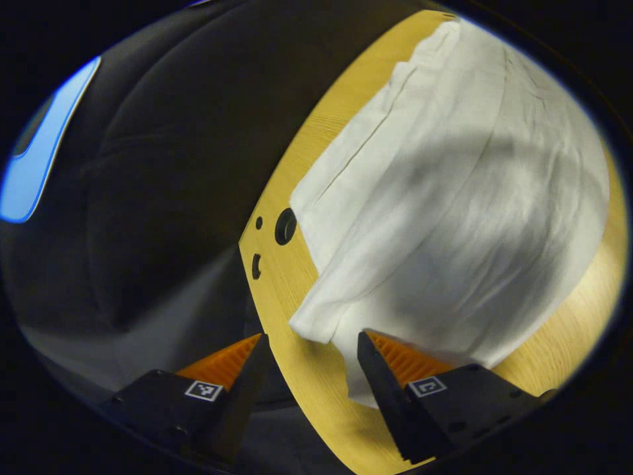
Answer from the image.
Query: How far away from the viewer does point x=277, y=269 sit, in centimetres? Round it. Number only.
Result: 33
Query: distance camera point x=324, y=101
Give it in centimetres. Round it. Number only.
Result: 35
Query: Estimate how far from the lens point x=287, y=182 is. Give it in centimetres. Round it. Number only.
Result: 37
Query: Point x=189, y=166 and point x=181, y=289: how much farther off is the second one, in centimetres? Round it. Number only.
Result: 13
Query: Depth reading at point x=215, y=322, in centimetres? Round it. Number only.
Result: 48
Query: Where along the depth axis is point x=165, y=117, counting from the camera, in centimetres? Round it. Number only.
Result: 21
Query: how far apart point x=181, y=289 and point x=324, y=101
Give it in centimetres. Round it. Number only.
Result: 59
